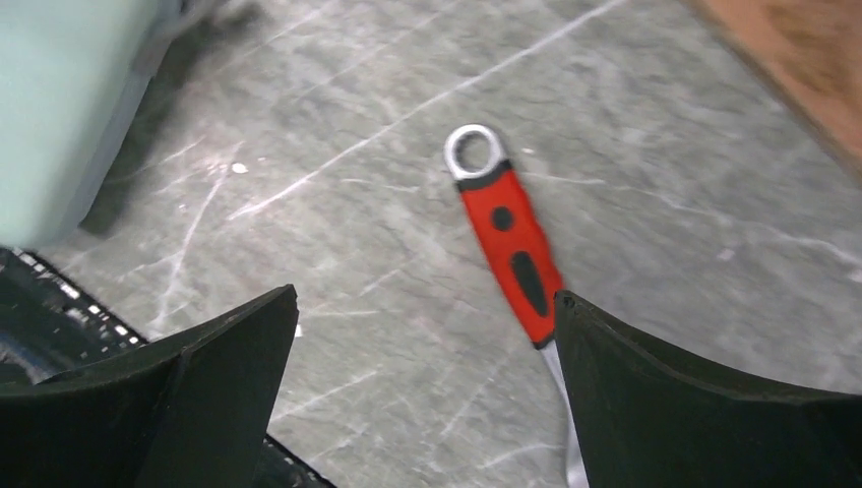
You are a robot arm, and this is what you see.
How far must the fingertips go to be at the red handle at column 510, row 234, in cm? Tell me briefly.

10.8 centimeters from the fingertips.

